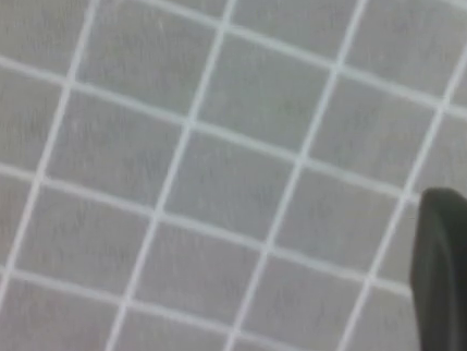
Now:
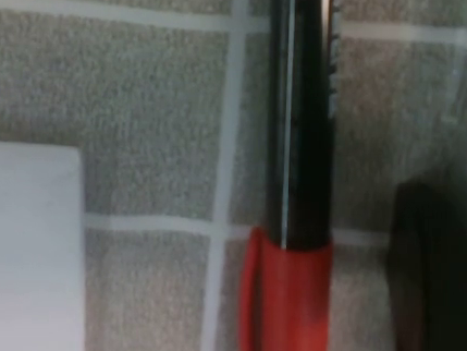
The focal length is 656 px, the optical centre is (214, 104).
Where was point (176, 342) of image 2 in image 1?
out of view
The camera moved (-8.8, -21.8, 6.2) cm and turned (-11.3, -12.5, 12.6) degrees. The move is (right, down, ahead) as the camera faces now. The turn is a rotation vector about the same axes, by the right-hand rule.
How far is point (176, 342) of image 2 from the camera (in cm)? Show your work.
In image 1: out of view, so can't triangulate
Estimated depth ≈ 13.8 cm
